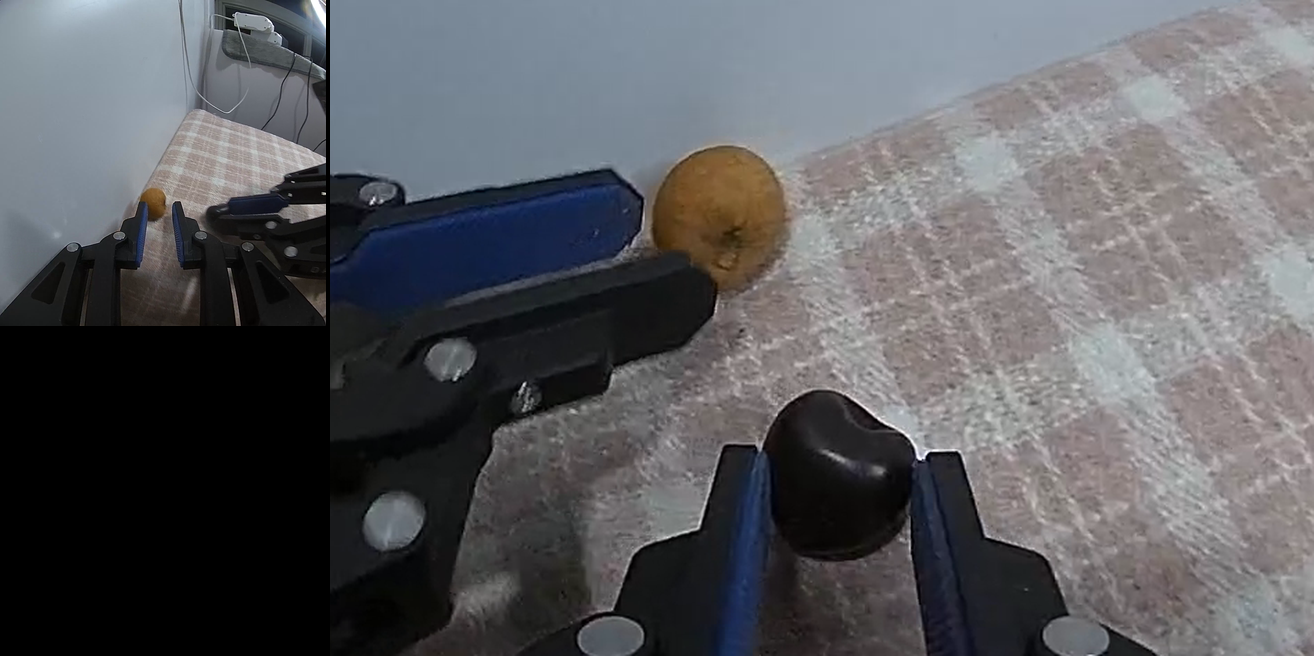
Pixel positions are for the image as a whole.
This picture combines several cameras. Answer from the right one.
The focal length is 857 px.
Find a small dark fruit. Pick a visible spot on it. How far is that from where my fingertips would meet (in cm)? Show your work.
Where the fingertips would meet: at (836, 498), depth: about 12.9 cm
Small dark fruit: at (840, 494), depth: about 11.9 cm
Ahead = object depth - fingertip depth = 11.9 - 12.9 = -1.0 cm
Right of the fingertips: about 0.0 cm
Down from the fingertips: about -0.3 cm
Total distance = sqrt(ahead^2 + right^2 + down^2) = sqrt((-1.0)^2 + 0.0^2 + (-0.3)^2) = 1.0 cm
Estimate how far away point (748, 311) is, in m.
0.158
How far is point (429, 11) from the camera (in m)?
0.136
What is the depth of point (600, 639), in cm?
7.7
